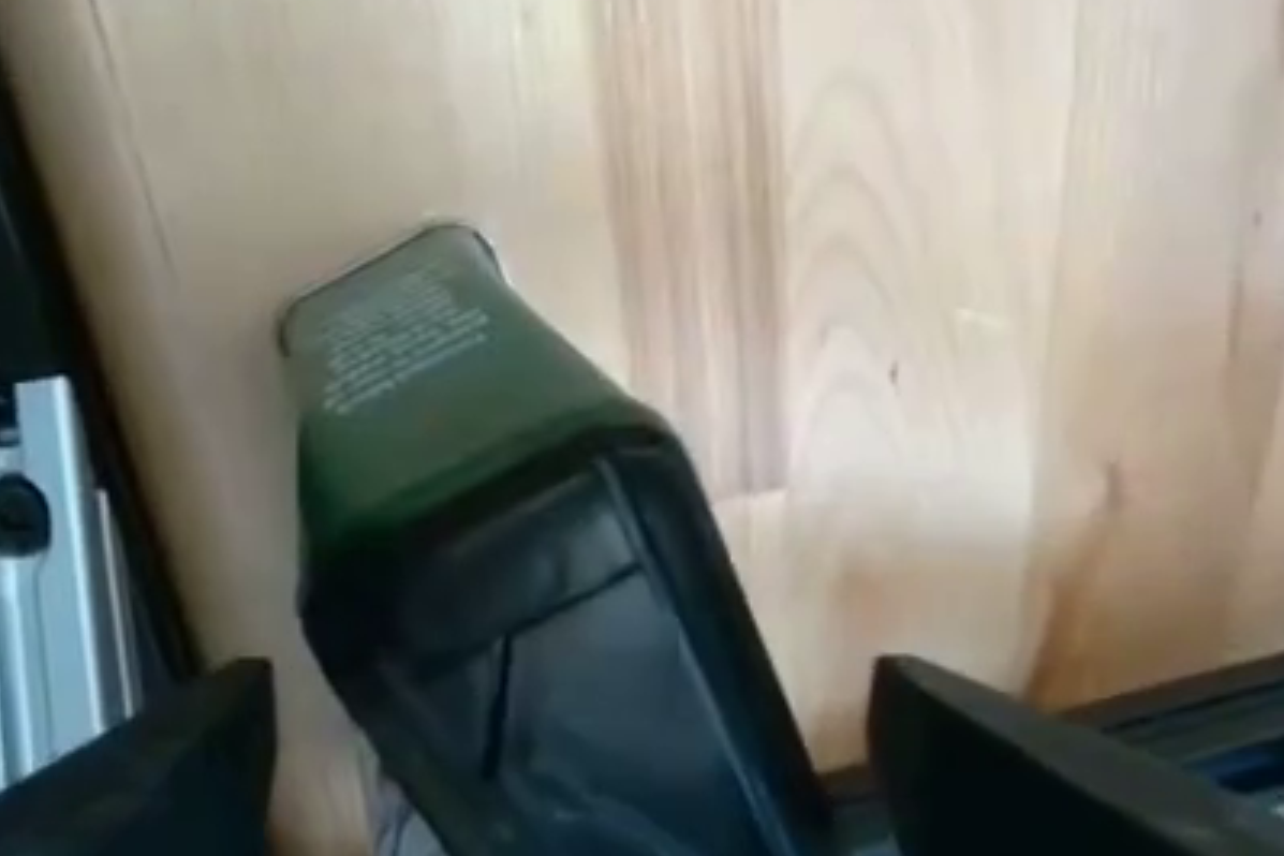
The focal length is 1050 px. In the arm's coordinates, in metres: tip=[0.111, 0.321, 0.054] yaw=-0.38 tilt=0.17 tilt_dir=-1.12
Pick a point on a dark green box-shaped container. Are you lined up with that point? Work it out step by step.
Dark green box-shaped container: pixel (529, 658)
Spot straight below the gripper: (594, 709)
Offset right in the picture: about -0.011 m
Offset up in the picture: about 0.022 m
Picture right, in the arm's axes = (cos(yaw), sin(yaw)) = (cos(-0.38), sin(-0.38)) = (0.929, -0.371)
Picture up, in the arm's axes = (-sin(yaw), cos(yaw)) = (0.371, 0.929)
Move = offset right * picture right + offset up * picture up = -0.011 * (0.929, -0.371) + 0.022 * (0.371, 0.929) = (-0.002, 0.025) m
Goal = tip + move = (0.111, 0.321) + (-0.002, 0.025) = (0.109, 0.346) m
Length of the move = sqrt((-0.002)^2 + 0.025^2) = 0.025 m
Lined up (within 0.02 m)? 0.025 >= 0.02, so no
